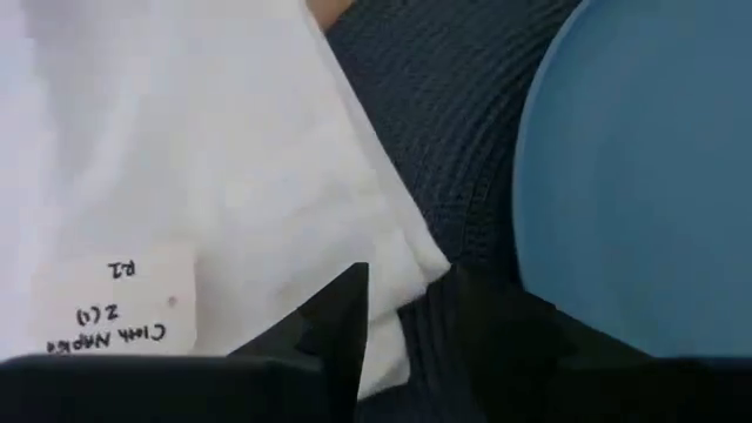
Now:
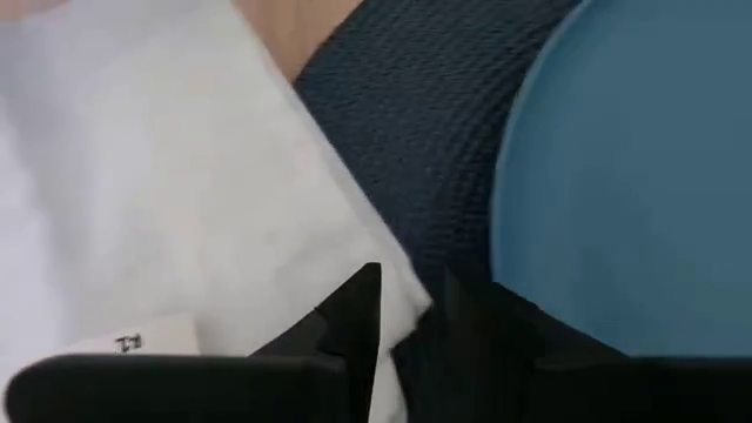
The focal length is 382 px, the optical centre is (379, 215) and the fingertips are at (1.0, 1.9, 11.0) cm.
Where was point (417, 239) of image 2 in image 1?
[434, 199]
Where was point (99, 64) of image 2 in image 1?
out of view
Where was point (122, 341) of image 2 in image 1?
[114, 267]
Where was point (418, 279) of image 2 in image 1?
[433, 239]
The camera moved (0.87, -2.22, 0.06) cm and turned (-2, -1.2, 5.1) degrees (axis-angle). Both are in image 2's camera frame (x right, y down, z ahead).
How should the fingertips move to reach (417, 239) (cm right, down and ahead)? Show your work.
Match in image 1: (434, 199)
Lens distortion: small
With the camera's turn undone = (434, 199) rotated by (2, 1.2, -5.1) degrees = (440, 180)
Disparity in y = 180 - 239 = -59 px
Pixels from centre = 180 - 215 = -35 px
Depth = (focal length * move down - pixels from centre * move ahead) / disparity = (382 * (-2.22) - (-35) * 0.06) / (-59) = (-848.04 - (-2.1)) / (-59) = -845.94 / (-59) = 14.3 cm
Right of the camera = (x - centre x) * depth / focal length = (417 - 379) * 14.3 / 382 = 1.4 cm
Down from the camera = (y - centre y) * depth / focal length = (239 - 215) * 14.3 / 382 = 0.9 cm
Offset = (right, down, depth) - fingertips = (1.4, 0.9, 14.3) - (1.0, 1.9, 11.0) = (0.4, -1.0, 3.3) cm
Between the fingers? no
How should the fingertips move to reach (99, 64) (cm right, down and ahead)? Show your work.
Match in image 1: out of view, so can't triangulate
Depth by eye ~ 18.3 cm
Right of the camera ~ -13.6 cm
Down from the camera ~ -7.4 cm
Offset = (right, down, depth) - fingertips = (-13.6, -7.4, 18.3) - (1.0, 1.9, 11.0) = (-14.6, -9.3, 7.3) cm
Between the fingers? no
